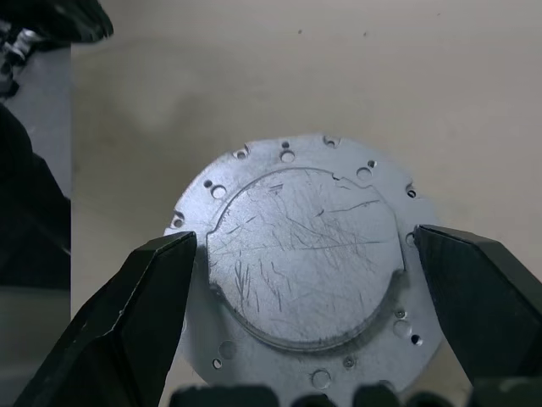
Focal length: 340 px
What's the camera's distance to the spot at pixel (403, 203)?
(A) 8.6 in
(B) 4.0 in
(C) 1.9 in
B
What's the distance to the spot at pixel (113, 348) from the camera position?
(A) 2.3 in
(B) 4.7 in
A
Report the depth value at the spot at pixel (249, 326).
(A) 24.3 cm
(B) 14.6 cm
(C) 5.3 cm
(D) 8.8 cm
D
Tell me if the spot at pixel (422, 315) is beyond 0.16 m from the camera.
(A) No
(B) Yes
A
